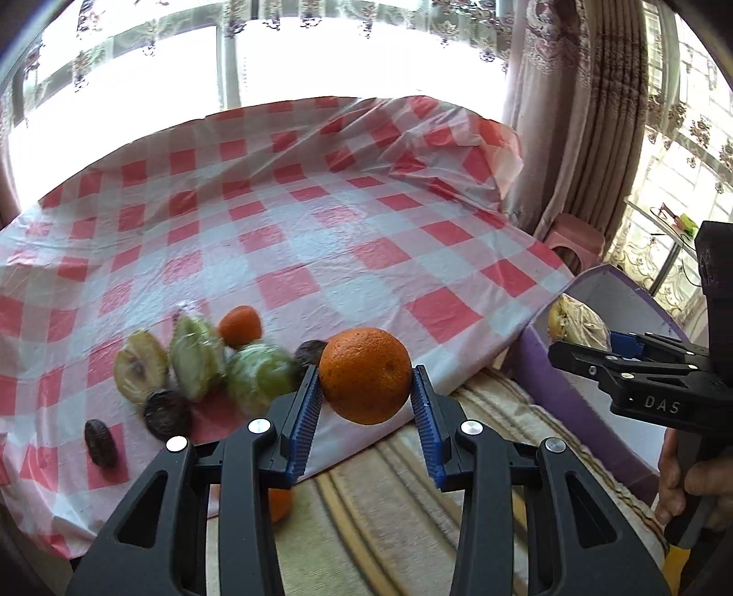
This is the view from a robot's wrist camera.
### In terms of distance to the camera, which is greater: the spot at [205, 119] or the spot at [418, 250]?
the spot at [205, 119]

### Taking the spot at [288, 477] as the reference, how far behind it is the spot at [455, 189] in depth? A rough figure will do. Spell it out.
thirty-seven centimetres

### Okay, the spot at [268, 208] versus the spot at [365, 369]: which one's closer to the camera?
the spot at [365, 369]

### Estimate the distance that separates the spot at [268, 208] and the spot at [288, 477]. A rough figure will do. Spell it out.
forty-three centimetres

### Give me the range from the camera to the spot at [159, 346]. A rough figure will do. Spell it out.
eighteen centimetres

### Measure the spot at [365, 369] to the spot at [418, 250], straight line. A rough figure will do. Spell it out.
twenty-five centimetres

